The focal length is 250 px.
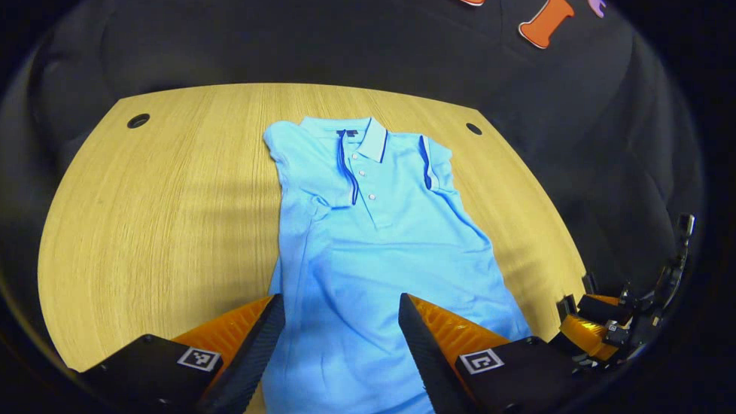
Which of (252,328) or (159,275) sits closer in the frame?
(252,328)

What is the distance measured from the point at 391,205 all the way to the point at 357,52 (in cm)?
41.9

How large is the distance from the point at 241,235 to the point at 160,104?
0.448 meters

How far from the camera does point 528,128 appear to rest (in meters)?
0.733

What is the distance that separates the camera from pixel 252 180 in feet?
1.032

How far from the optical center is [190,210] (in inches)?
10.07

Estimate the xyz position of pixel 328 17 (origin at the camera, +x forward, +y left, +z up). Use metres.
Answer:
(0.344, 0.067, 0.443)

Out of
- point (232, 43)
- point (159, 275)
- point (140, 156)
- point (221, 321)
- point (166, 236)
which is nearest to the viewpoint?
point (221, 321)

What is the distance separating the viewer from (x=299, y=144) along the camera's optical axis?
35.1 cm

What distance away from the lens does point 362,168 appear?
0.383 metres

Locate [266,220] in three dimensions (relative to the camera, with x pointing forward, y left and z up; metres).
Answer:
(0.287, 0.129, -0.020)

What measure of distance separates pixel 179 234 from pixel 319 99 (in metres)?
0.430

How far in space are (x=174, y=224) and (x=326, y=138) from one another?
290 mm

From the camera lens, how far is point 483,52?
1.551 ft

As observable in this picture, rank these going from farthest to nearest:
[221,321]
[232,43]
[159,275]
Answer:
[232,43] → [159,275] → [221,321]

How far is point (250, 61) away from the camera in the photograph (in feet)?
1.314

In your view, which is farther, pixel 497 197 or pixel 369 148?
pixel 497 197

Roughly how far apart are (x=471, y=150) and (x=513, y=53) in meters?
0.362

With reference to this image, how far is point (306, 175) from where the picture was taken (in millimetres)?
327

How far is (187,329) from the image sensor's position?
17.5cm

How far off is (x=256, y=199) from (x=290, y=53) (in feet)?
1.300

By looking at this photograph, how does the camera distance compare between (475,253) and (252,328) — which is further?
(475,253)

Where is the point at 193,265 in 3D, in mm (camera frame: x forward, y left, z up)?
(221, 201, -81)
